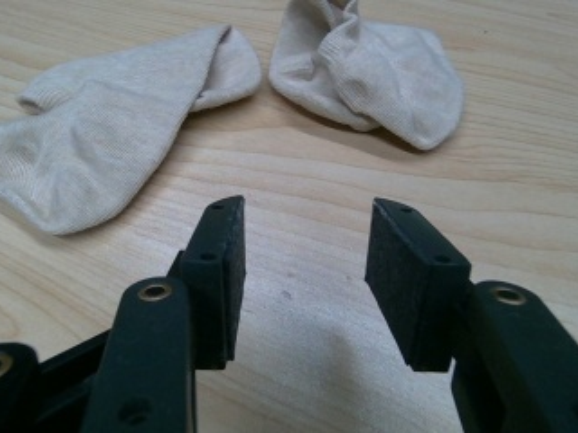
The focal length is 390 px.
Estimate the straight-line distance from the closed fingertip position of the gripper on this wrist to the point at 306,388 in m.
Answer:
0.044

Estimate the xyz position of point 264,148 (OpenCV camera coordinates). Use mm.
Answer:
(-11, -30, 172)

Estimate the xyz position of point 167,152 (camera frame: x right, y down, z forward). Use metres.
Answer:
(-0.049, -0.026, 0.156)

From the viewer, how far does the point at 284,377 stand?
116 mm

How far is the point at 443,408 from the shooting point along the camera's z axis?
0.113 metres

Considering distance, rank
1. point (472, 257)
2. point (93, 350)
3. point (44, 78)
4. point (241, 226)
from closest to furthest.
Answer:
point (93, 350) → point (241, 226) → point (472, 257) → point (44, 78)

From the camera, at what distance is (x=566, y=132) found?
18.6cm

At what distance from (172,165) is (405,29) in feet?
0.475

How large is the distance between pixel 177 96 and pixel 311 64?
2.71 inches

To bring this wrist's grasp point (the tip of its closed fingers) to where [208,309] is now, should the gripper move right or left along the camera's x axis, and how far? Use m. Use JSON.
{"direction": "left", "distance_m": 0.020}

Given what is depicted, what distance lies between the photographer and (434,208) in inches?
6.15

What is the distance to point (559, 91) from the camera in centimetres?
20.4

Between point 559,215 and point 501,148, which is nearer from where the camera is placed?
point 559,215

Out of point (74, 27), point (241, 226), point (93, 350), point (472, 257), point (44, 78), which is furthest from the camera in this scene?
point (74, 27)

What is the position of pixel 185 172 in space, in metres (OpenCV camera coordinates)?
(-0.043, -0.018, 0.162)

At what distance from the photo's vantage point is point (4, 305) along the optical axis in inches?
4.94

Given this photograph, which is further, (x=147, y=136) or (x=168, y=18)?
(x=168, y=18)

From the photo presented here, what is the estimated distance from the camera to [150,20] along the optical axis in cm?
23.4

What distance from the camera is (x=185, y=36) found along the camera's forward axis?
0.190m

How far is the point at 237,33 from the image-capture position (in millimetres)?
197

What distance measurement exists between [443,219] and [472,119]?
0.213 feet

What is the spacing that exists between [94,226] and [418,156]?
135 millimetres

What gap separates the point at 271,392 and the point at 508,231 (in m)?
0.106

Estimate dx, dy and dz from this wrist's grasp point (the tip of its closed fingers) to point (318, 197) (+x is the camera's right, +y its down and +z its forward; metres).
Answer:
(0.007, -0.014, 0.044)

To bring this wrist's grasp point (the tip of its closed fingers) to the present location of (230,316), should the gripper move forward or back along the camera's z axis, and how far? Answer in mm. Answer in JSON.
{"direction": "back", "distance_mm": 37}

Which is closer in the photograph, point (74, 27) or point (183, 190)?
point (183, 190)

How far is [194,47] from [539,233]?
6.60 inches
